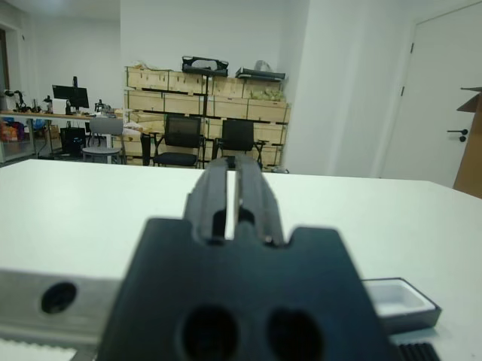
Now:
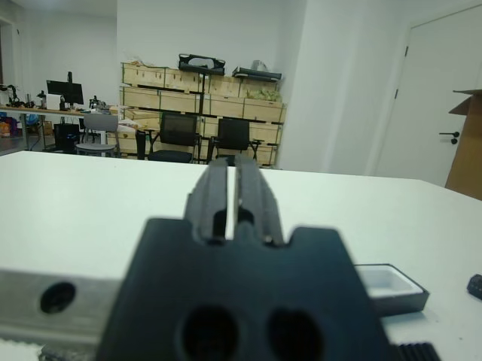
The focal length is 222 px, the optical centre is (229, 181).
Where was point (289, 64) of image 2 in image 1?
[293, 64]
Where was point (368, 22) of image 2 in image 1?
[373, 19]
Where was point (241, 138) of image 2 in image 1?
[245, 139]
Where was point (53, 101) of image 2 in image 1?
[59, 105]
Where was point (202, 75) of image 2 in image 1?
[206, 77]
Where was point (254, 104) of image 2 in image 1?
[258, 104]
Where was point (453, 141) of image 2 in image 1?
[462, 139]
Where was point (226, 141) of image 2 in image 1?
[230, 142]
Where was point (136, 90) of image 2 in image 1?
[140, 93]
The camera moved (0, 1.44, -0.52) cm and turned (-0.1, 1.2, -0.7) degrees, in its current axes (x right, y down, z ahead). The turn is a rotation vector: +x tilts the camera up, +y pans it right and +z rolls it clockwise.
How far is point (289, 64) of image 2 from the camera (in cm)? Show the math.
In image 1: (293, 64)
Lens distortion: small
With the camera's turn undone = (293, 64) rotated by (0.1, -1.2, 0.7) degrees = (289, 65)
Disparity in y = 65 − 64 = 1 px, too small to triangulate
Depth by eye ≈ 283.7 cm
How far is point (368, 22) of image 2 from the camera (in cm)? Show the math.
In image 1: (373, 19)
Lens distortion: small
With the camera's turn undone = (373, 19) rotated by (0.1, -1.2, 0.7) degrees = (369, 22)
Disparity in x = 369 − 368 = 1 px, too small to triangulate
Depth by eye ≈ 251.0 cm
